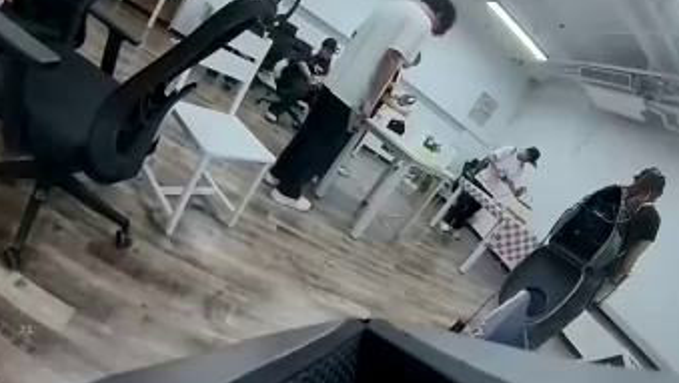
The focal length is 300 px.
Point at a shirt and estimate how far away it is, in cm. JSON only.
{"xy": [397, 27], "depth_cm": 164.4}
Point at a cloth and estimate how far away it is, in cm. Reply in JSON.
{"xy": [321, 137], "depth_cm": 192.8}
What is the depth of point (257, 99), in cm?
386.8
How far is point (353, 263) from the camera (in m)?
1.876
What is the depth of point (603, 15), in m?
2.911
